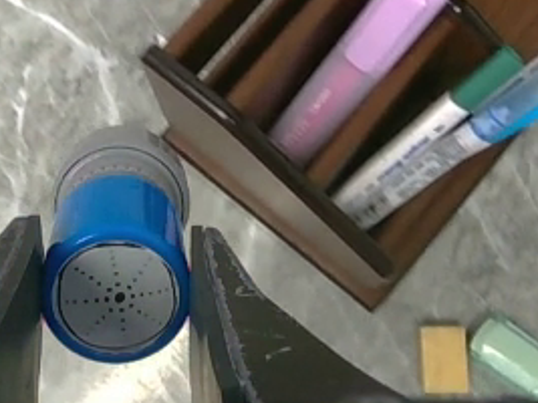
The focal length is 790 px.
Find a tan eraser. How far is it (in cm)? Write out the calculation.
Pixel: (444, 355)
Edge pixels: (418, 358), (468, 358)
Size in the image = 468 - 418 = 50 px
True size ≈ 2.5 cm
Depth = focal length * true size / size in the image = 790 * 2.5 / 50 = 39.5 cm
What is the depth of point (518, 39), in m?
0.346
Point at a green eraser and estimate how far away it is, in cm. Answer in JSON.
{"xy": [532, 361], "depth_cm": 38.5}
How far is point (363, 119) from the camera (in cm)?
33.5
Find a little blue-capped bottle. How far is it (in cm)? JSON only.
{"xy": [113, 287], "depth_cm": 14.0}
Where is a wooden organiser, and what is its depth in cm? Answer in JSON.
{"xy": [250, 168], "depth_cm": 33.8}
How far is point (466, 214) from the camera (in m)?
0.419
